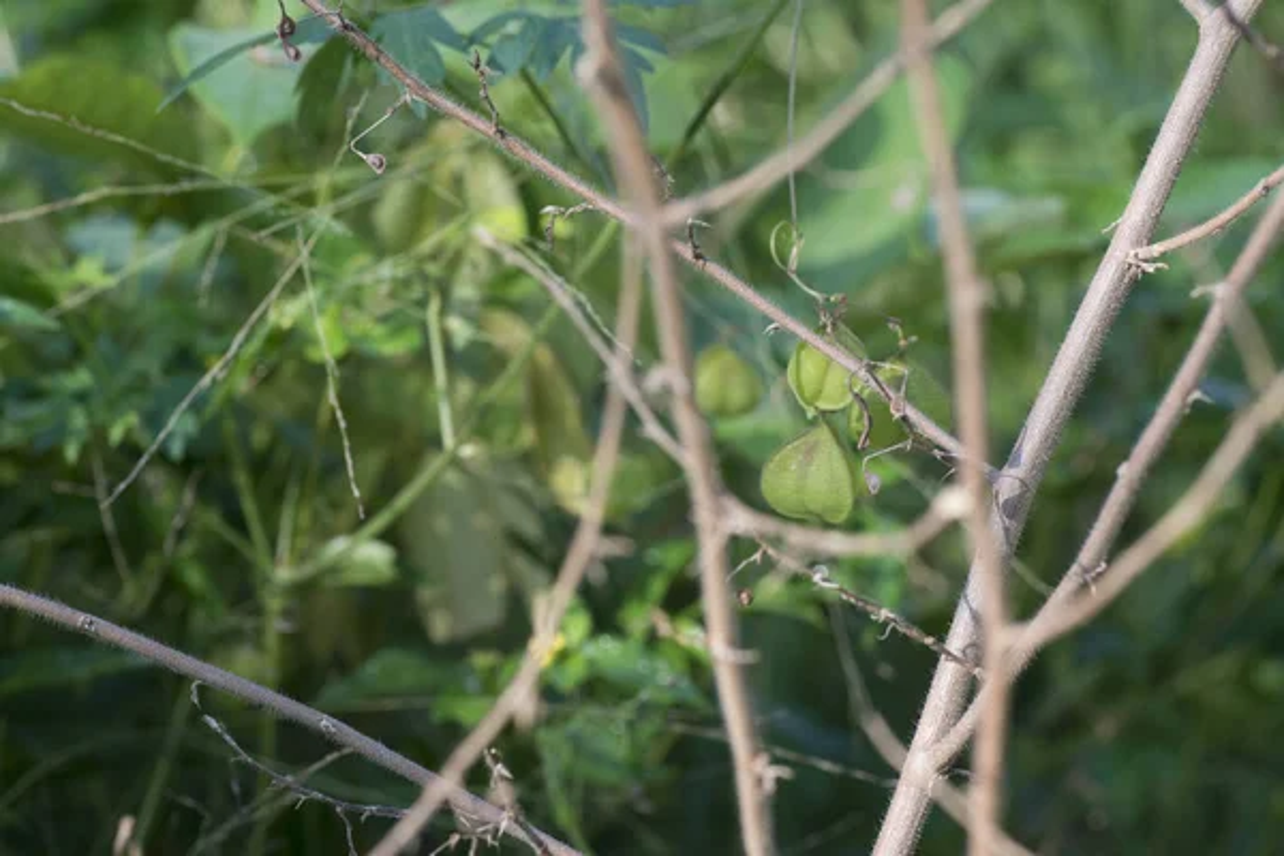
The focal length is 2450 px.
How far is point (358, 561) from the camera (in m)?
0.803
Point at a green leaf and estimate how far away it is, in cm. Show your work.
Position in the image: (878, 174)
Edge pixels: (814, 266), (959, 60)
Size in pixels = sqrt((959 - 814)^2 + (266 - 60)^2) = 252 px
Physical size: about 10.7 cm
Distance from the camera = focal length * physical size / size in pixels = 2450 * 10.7 / 252 = 104.0 cm
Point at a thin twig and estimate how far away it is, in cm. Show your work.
Position in the image: (332, 381)
Edge pixels: (298, 230), (362, 518)
Size in pixels = sqrt((362 - 298)^2 + (518 - 230)^2) = 295 px
Physical size: about 8.2 cm
Distance from the camera = focal length * physical size / size in pixels = 2450 * 8.2 / 295 = 68.1 cm
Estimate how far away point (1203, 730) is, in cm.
106.0
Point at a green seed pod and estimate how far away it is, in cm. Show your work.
Position in the image: (812, 478)
Edge pixels: (773, 508), (846, 448)
Size in pixels = sqrt((846 - 773)^2 + (508 - 448)^2) = 94 px
Physical size: about 2.3 cm
Distance from the camera = focal length * physical size / size in pixels = 2450 * 2.3 / 94 = 59.9 cm
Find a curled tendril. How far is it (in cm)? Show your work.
Position in the image: (795, 262)
Edge pixels: (775, 225), (822, 304)
Size in pixels = sqrt((822 - 775)^2 + (304 - 225)^2) = 92 px
Physical size: about 2.2 cm
Distance from the camera = focal length * physical size / size in pixels = 2450 * 2.2 / 92 = 58.6 cm
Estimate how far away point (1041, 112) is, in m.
1.419
